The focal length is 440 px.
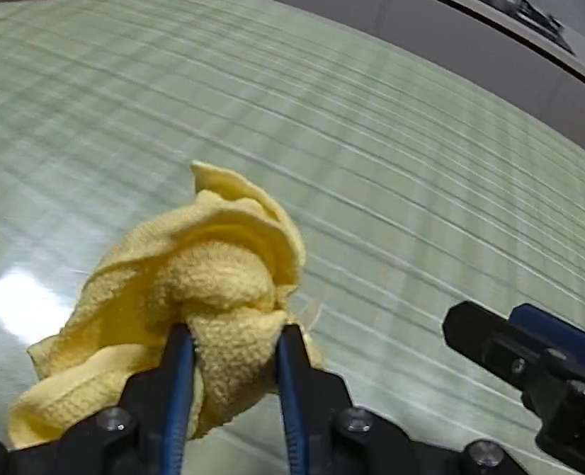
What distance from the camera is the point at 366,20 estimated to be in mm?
1608

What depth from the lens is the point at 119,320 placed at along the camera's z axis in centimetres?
11.8

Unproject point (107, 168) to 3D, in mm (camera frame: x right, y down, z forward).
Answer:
(-140, -52, 304)

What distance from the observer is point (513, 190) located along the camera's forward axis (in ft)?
1.433

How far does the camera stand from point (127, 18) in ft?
1.583

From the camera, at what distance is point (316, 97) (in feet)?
1.461

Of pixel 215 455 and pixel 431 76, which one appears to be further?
pixel 431 76

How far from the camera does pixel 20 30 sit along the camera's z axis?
1.371 feet

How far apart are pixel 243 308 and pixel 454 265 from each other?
26.1 centimetres

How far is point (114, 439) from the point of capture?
68 mm

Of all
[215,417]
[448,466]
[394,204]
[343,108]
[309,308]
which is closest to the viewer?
[448,466]

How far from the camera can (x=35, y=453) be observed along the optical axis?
6.6 centimetres

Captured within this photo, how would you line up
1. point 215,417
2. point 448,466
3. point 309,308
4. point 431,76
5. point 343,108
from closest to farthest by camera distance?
point 448,466
point 215,417
point 309,308
point 343,108
point 431,76

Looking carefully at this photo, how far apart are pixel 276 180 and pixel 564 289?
293mm

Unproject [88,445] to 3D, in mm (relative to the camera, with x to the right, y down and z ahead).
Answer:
(-35, 38, 65)

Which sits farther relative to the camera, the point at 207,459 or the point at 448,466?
the point at 207,459

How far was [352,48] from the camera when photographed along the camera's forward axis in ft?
1.842

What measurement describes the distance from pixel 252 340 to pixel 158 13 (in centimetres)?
54.6

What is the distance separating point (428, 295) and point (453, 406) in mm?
86

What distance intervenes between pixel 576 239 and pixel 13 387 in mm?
534

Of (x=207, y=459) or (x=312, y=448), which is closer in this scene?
(x=312, y=448)

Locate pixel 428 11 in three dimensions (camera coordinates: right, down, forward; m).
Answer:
(0.566, -0.877, 1.488)

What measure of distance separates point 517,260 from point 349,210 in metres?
0.170
